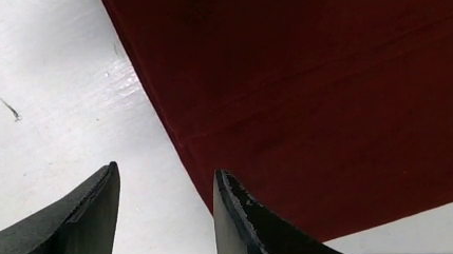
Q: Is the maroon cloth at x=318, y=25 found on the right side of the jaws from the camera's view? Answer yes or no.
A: yes
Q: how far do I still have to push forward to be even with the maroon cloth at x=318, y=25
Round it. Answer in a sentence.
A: Looking down the gripper's axis, the fingertips are behind the maroon cloth at x=318, y=25 by 7 cm.
